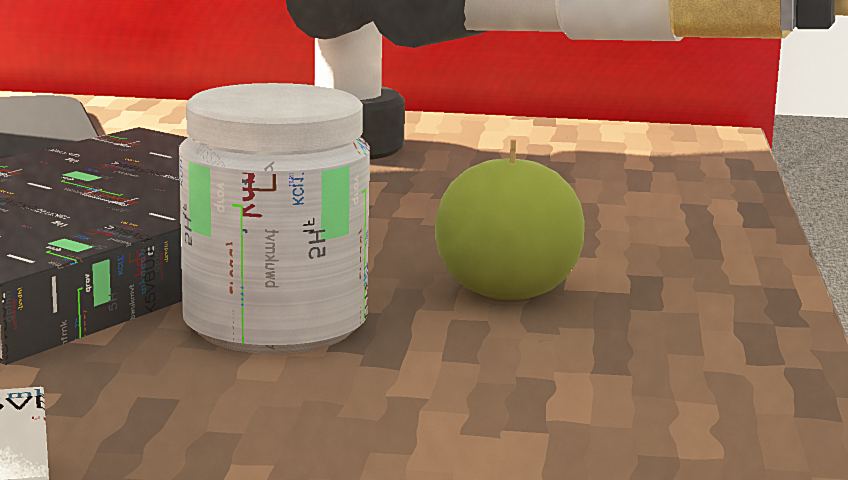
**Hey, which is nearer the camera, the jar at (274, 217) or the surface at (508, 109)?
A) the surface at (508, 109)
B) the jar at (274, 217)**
B

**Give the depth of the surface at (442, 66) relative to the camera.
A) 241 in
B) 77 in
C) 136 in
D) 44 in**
D

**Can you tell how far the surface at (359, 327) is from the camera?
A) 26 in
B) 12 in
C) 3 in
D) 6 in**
A

